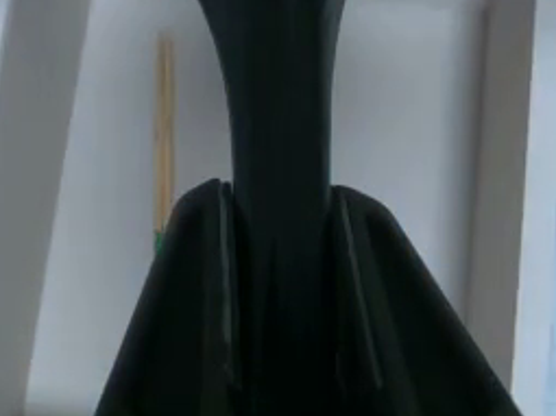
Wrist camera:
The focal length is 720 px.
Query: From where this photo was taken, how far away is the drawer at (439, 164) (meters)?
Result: approximately 0.557 meters
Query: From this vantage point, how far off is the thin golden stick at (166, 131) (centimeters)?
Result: approximately 57.2 centimeters
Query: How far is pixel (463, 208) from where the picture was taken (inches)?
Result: approximately 21.6 inches
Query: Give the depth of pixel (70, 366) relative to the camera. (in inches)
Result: approximately 21.3 inches
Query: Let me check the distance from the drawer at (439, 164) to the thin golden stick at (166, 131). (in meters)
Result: approximately 0.214 meters
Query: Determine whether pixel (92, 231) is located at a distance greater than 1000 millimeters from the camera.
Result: no
